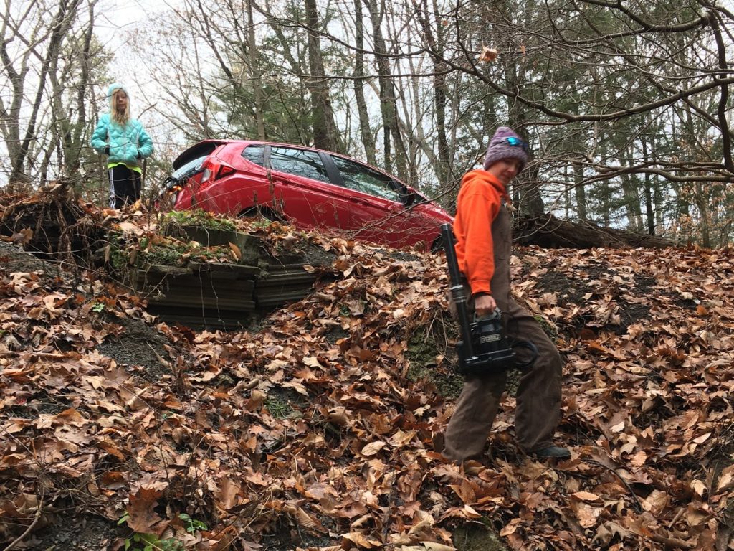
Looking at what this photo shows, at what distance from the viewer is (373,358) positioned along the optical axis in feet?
16.6

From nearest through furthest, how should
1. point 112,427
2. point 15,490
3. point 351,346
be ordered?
point 15,490
point 112,427
point 351,346

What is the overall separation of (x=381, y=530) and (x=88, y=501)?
151cm

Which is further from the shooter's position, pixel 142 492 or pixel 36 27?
pixel 36 27

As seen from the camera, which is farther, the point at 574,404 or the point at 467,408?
the point at 574,404

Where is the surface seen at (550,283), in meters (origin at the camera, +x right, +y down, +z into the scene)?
(1.96, 0.08, 6.09)

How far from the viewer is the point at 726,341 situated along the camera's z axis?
16.4ft

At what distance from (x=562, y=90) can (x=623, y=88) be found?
1283mm

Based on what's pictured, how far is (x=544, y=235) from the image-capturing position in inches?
396

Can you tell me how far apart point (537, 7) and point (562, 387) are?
209 inches

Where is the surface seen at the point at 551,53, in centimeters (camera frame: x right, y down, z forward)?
(213, -256, 657)

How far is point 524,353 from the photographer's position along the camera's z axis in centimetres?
368

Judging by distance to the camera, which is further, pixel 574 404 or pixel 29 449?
pixel 574 404

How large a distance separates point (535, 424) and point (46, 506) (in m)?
2.83

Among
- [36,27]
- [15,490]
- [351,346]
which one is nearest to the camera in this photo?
[15,490]

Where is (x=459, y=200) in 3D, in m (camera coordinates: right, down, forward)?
(0.59, -0.48, 3.67)

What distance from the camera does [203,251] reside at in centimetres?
577

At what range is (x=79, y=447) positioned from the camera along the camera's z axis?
3051 millimetres

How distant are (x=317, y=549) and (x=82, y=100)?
11692mm

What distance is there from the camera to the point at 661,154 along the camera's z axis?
716cm

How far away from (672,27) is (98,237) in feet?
20.0

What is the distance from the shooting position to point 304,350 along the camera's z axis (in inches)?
203

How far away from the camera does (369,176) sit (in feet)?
26.8
